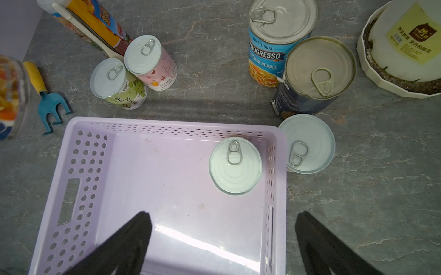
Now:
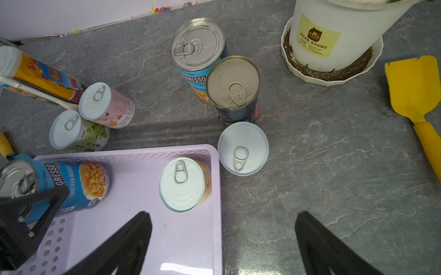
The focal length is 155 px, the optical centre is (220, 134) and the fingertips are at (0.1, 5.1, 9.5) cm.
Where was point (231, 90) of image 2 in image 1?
[316, 76]
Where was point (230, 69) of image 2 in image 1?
[318, 52]
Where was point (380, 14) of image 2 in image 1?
out of view
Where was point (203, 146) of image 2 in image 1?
[270, 131]
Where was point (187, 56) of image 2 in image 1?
[266, 25]
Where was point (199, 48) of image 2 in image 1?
[283, 19]
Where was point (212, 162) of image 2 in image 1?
[279, 151]
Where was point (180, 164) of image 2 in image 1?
[234, 144]
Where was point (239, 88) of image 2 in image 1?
[327, 76]
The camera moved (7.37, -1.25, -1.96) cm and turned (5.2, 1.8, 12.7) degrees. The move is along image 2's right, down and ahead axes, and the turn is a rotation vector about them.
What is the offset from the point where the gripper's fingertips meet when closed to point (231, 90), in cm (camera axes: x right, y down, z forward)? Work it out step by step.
Match in image 1: (316, 76)
Lens distortion: small
Corrected for the turn = (316, 76) rotated by (-5.2, -1.8, -12.7) degrees = (294, 74)
Parallax in x = 294 - 231 = 63 px
Pixels from centre = 294 - 220 = 74 px
Depth = (focal length × move right - pixels from centre × move ahead) / parallax = (155 × 7.37 - 74 × (-1.96)) / 63 = (1142.35 - (-145.04)) / 63 = 1287.39 / 63 = 20.4 cm
Right of the camera ≈ 1.3 cm
Down from the camera ≈ -5.4 cm
Offset = (right, down, depth) - fingertips = (1.3, -5.4, 20.4) - (0.1, 5.1, 9.5) = (1.2, -10.5, 10.9) cm
Between the fingers? no
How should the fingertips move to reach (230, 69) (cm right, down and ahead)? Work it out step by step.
Match in image 1: (318, 52)
Lens distortion: small
Corrected for the turn = (318, 52) rotated by (-5.2, -1.8, -12.7) degrees = (290, 53)
Parallax in x = 290 - 230 = 60 px
Pixels from centre = 290 - 220 = 70 px
Depth = (focal length × move right - pixels from centre × move ahead) / parallax = (155 × 7.37 - 70 × (-1.96)) / 60 = (1142.35 - (-137.2)) / 60 = 1279.55 / 60 = 21.3 cm
Right of the camera ≈ 1.2 cm
Down from the camera ≈ -8.3 cm
Offset = (right, down, depth) - fingertips = (1.2, -8.3, 21.3) - (0.1, 5.1, 9.5) = (1.1, -13.4, 11.8) cm
Between the fingers? no
